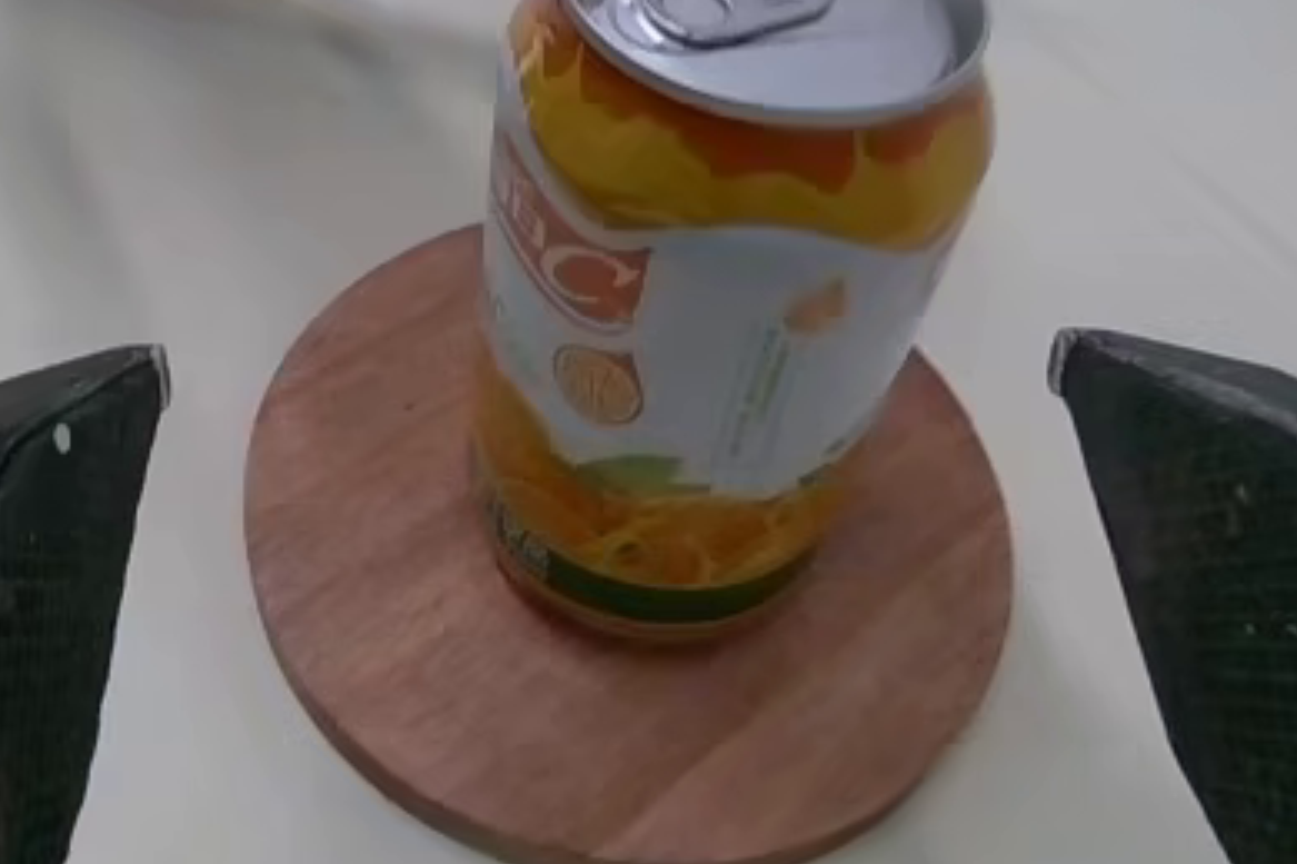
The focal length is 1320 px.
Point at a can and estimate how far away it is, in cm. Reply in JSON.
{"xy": [745, 111], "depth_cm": 14.6}
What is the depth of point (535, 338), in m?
0.18
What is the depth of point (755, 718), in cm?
21.2
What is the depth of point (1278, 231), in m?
0.32
